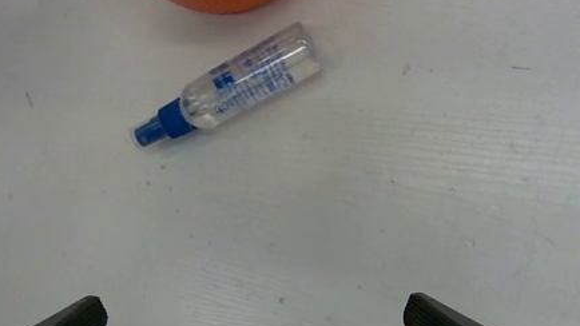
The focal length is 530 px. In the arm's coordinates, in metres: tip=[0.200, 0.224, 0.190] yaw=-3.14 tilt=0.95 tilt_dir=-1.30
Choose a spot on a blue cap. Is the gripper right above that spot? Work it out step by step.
Blue cap: at (170, 123)
Spot straight below the gripper: (360, 273)
Error right in the picture ≈ -0.116 m
Error up in the picture ≈ 0.094 m
Picture right, in the arm's axes = (cos(yaw), sin(yaw)) = (cos(-3.14), sin(-3.14)) = (-1.000, -0.002)
Picture up, in the arm's axes = (-sin(yaw), cos(yaw)) = (0.002, -1.000)
Move = error right × picture right + error up × picture up = -0.116 × (-1.000, -0.002) + 0.094 × (0.002, -1.000) = (0.116, -0.094) m
Target = tip + move = (0.200, 0.224) + (0.116, -0.094) = (0.316, 0.130) m
Length of the move = √(0.116² + (-0.094)²) = 0.149 m
Lined up (within 0.02 m)? 0.149 ≥ 0.02, so no
